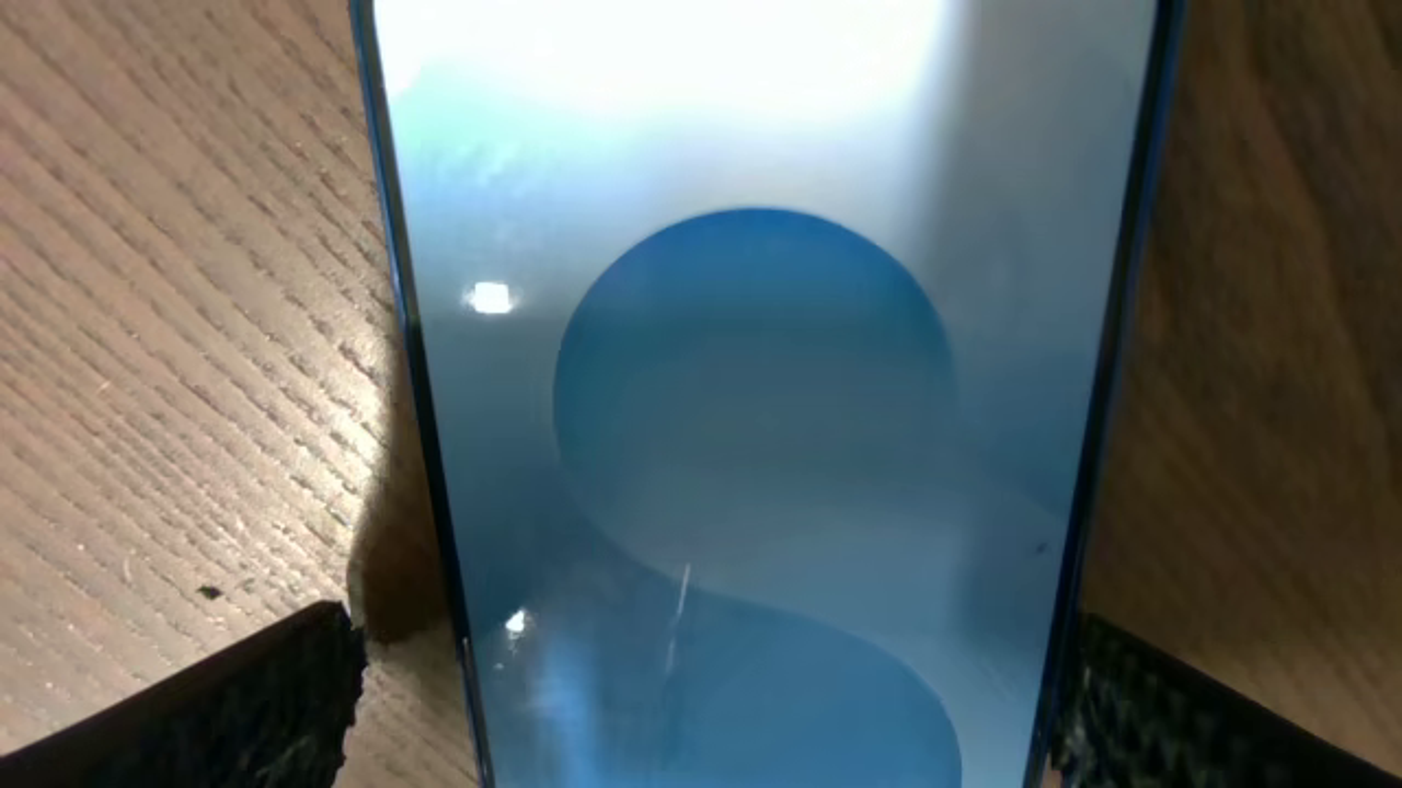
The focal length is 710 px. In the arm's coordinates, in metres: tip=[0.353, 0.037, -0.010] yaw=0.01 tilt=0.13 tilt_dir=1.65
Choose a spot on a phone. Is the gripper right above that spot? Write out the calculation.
Phone: at (767, 215)
Where the gripper would land: (699, 642)
Error right in the picture ≈ 0.008 m
Error up in the picture ≈ 0.056 m
Picture right, in the arm's axes = (cos(yaw), sin(yaw)) = (cos(0.01), sin(0.01)) = (1.000, 0.010)
Picture up, in the arm's axes = (-sin(yaw), cos(yaw)) = (-0.010, 1.000)
Move = error right × picture right + error up × picture up = 0.008 × (1.000, 0.010) + 0.056 × (-0.010, 1.000) = (0.007, 0.056) m
Goal = tip + move = (0.353, 0.037) + (0.007, 0.056) = (0.360, 0.093) m
Distance to move = √(0.007² + 0.056²) = 0.056 m
Lined up (within 0.02 m)? 0.056 ≥ 0.02, so no
